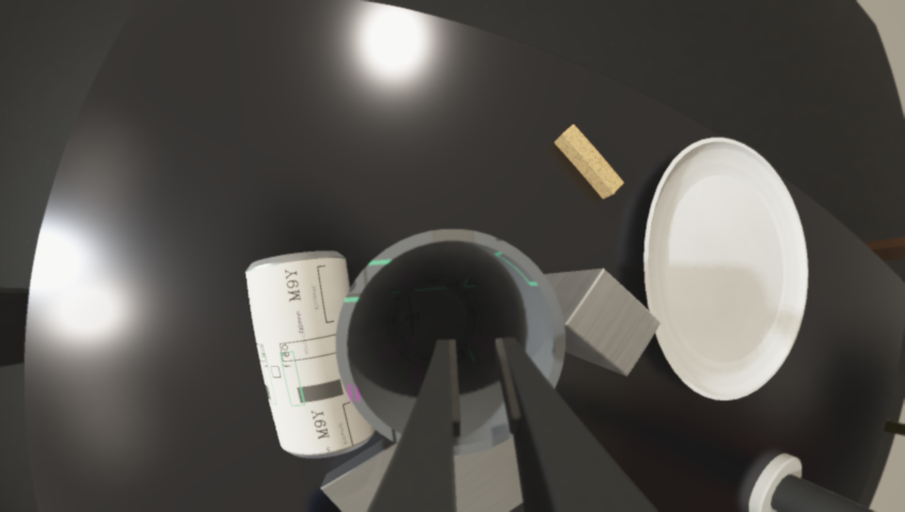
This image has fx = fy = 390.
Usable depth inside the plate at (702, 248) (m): 0.015
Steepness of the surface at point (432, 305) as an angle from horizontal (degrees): 0
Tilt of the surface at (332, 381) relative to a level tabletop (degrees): 33
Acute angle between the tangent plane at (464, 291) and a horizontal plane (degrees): 75
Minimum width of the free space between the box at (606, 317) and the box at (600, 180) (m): 0.085
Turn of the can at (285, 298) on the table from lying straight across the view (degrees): 80
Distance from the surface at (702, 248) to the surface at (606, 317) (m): 0.198
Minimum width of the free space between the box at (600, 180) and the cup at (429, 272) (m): 0.128
